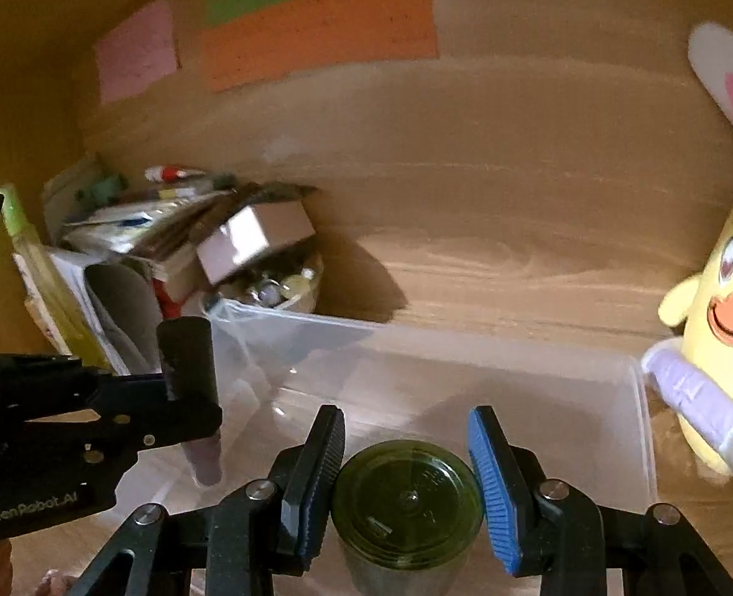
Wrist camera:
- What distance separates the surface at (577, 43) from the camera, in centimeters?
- 17.7 centimeters
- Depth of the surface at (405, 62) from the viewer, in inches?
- 9.1 inches
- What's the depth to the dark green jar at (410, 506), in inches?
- 3.5 inches
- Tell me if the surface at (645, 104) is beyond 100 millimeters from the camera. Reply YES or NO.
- YES
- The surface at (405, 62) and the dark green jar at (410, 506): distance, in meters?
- 0.260 meters
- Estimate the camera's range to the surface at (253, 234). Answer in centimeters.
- 27.3 centimeters
